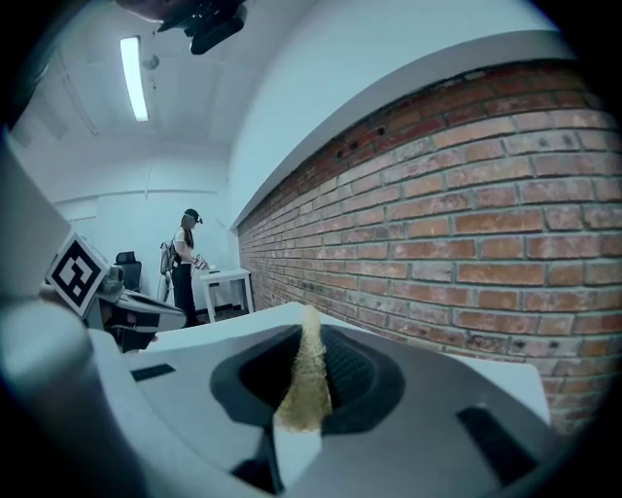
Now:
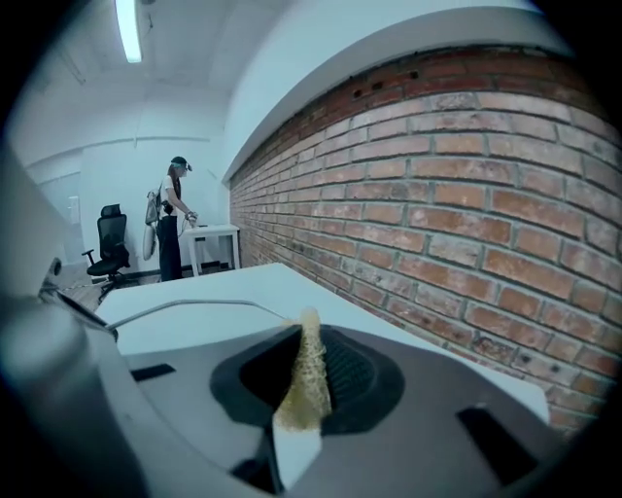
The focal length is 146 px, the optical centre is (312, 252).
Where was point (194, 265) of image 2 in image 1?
[210, 309]
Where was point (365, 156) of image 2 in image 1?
[353, 207]
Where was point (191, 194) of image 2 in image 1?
[203, 241]
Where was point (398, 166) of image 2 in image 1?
[379, 214]
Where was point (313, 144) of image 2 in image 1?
[310, 199]
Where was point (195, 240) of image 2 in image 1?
[210, 286]
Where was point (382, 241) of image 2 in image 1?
[375, 274]
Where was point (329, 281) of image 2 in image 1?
[339, 312]
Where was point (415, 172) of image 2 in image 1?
[391, 217]
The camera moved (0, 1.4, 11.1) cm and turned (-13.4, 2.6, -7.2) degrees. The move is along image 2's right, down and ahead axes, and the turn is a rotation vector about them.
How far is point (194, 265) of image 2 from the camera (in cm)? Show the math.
In image 1: (210, 309)
Lens distortion: too large to triangulate
Estimated depth ≈ 133.9 cm
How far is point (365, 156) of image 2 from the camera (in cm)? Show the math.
In image 1: (353, 207)
Lens distortion: too large to triangulate
Estimated depth ≈ 36.5 cm
